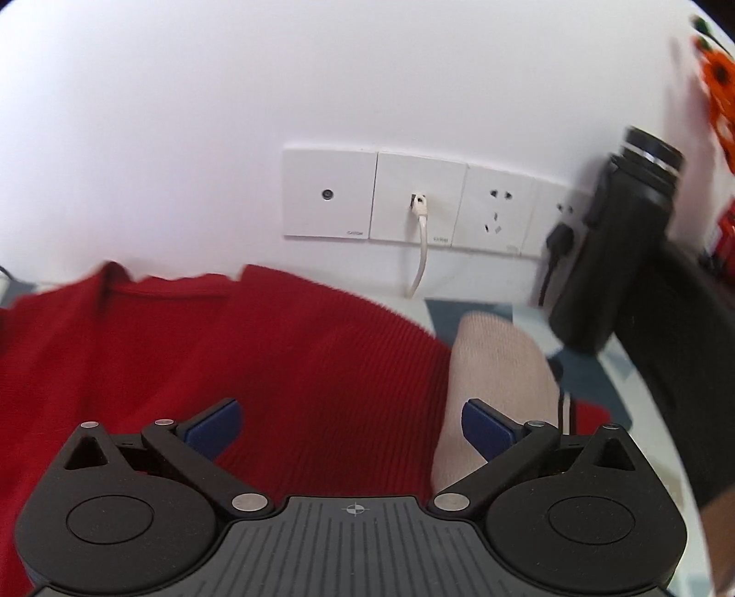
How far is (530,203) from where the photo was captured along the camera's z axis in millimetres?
299

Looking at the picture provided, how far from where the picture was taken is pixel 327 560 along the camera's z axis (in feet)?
0.142

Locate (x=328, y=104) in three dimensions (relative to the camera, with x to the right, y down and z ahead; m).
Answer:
(-0.017, -0.179, 0.250)

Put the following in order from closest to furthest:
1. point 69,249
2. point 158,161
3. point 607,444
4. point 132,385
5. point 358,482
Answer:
1. point 607,444
2. point 358,482
3. point 132,385
4. point 158,161
5. point 69,249

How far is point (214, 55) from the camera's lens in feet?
0.701

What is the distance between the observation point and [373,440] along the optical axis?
0.207 m

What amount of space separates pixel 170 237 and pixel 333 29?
260 mm

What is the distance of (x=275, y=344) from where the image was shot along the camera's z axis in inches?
10.31

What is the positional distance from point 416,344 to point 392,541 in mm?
229

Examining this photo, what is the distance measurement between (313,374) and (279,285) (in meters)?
0.101

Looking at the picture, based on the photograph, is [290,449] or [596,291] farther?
[596,291]

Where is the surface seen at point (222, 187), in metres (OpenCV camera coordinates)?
(-0.118, -0.124, 0.295)

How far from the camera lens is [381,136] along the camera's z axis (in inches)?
10.57

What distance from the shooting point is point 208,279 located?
0.315 m

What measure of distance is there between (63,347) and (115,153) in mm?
197

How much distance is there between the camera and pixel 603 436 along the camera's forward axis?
7.1 centimetres

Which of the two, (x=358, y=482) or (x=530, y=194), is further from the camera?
(x=530, y=194)

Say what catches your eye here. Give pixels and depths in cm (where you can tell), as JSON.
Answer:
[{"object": "white wall", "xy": [229, 115], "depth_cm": 25.1}, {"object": "white cable", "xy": [423, 249]}, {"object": "beige garment", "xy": [495, 367], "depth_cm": 20.2}, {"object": "counter", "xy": [463, 307]}, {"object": "black bottle", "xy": [615, 247], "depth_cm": 24.6}]
